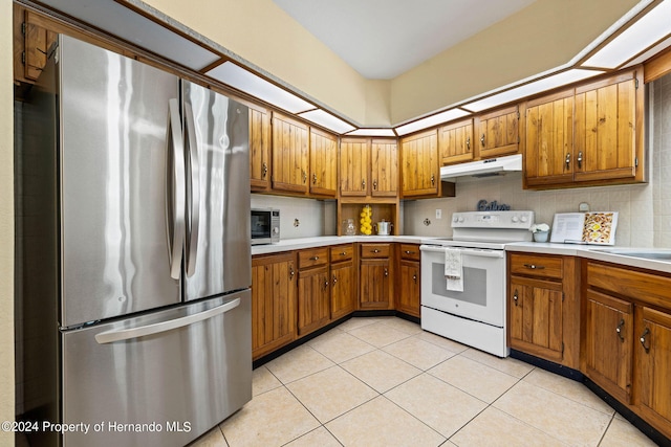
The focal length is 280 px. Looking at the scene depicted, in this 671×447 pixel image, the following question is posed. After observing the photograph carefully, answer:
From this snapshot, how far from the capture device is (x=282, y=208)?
3.17 meters

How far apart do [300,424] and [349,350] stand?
0.99m

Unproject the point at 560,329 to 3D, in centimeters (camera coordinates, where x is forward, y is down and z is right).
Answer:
(210, 81, 171)

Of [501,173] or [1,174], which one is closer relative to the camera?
[1,174]

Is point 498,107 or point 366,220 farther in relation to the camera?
point 366,220

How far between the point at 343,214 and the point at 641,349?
2.90m

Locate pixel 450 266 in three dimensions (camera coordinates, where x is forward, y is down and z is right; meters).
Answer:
(2.69, 0.42, 1.12)

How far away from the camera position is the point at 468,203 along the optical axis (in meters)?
3.23

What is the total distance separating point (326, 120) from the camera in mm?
3092

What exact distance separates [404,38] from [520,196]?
6.38 feet

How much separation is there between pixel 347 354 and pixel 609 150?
2.67m

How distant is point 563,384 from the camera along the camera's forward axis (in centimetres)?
200

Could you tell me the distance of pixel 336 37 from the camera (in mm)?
2625

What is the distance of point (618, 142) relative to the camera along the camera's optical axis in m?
2.09

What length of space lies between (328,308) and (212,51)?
2420mm

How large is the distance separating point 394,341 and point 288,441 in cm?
148

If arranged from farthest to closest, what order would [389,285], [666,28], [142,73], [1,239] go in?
[389,285] → [666,28] → [142,73] → [1,239]

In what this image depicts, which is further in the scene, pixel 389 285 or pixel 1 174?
pixel 389 285

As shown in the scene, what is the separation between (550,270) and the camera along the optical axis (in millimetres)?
2148

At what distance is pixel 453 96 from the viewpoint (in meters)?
2.71

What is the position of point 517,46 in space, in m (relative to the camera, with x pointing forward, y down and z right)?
(2.27, -1.46, 1.49)

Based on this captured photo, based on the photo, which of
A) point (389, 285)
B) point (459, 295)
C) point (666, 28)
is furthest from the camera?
point (389, 285)

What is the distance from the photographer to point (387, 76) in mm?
3318
